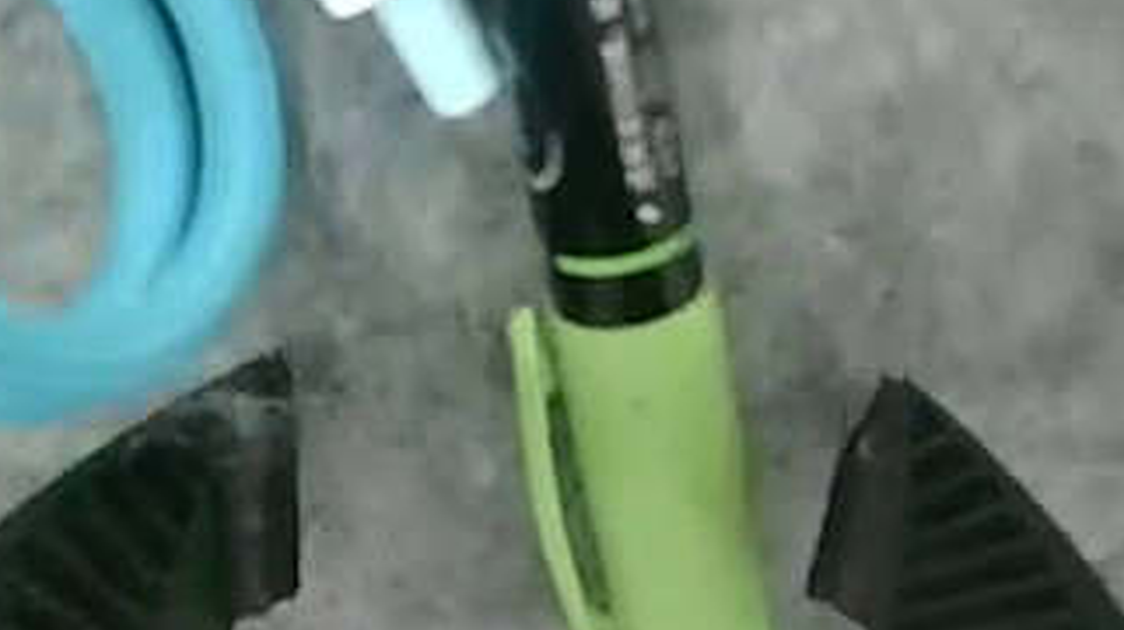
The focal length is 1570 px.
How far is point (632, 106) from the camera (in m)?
0.105
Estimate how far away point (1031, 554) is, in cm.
10.3
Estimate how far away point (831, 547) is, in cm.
11.5
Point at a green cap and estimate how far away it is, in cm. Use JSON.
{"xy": [635, 463], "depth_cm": 11.5}
